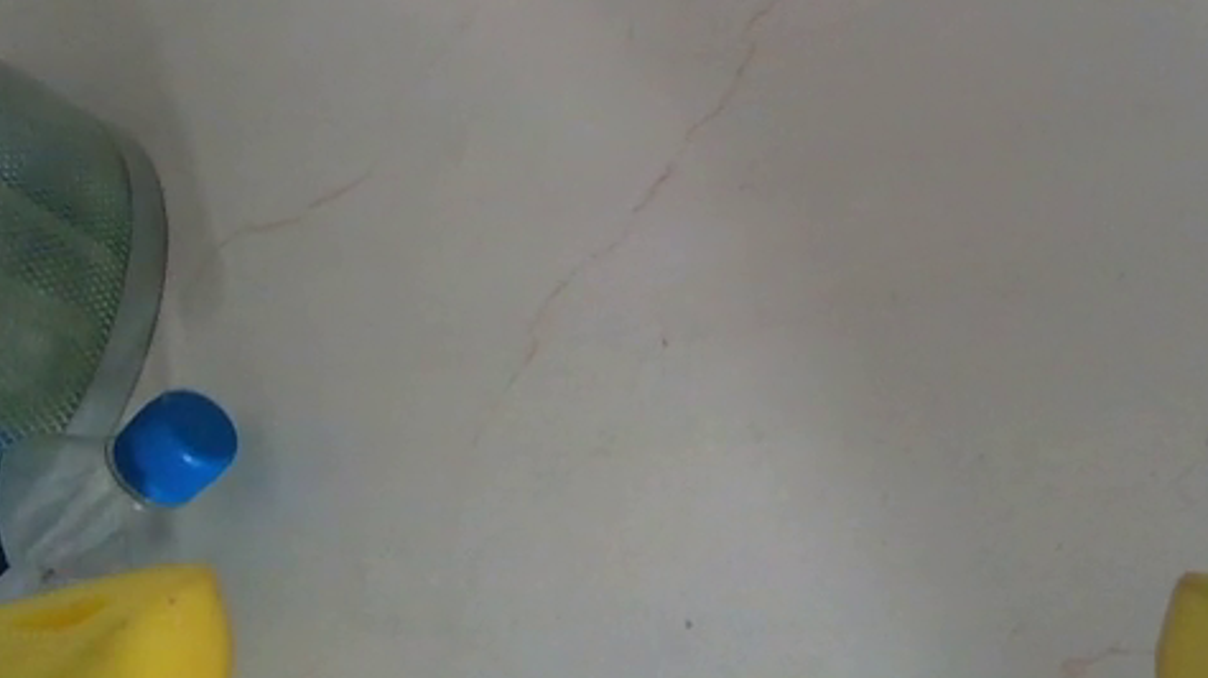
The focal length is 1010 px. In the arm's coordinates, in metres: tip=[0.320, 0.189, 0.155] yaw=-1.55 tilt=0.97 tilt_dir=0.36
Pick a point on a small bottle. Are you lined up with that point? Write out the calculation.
Small bottle: at (54, 516)
Where the gripper would land, going straight down: (984, 672)
Offset right in the picture: about -0.252 m
Offset up in the picture: about 0.042 m
Picture right, in the arm's axes = (cos(yaw), sin(yaw)) = (cos(-1.55), sin(-1.55)) = (0.021, -1.000)
Picture up, in the arm's axes = (-sin(yaw), cos(yaw)) = (1.000, 0.021)
Move = offset right * picture right + offset up * picture up = -0.252 * (0.021, -1.000) + 0.042 * (1.000, 0.021) = (0.037, 0.253) m
Target = tip + move = (0.320, 0.189) + (0.037, 0.253) = (0.357, 0.442) m
Length of the move = sqrt(0.037^2 + 0.253^2) = 0.256 m
Lined up (within 0.02 m)? 0.256 >= 0.02, so no
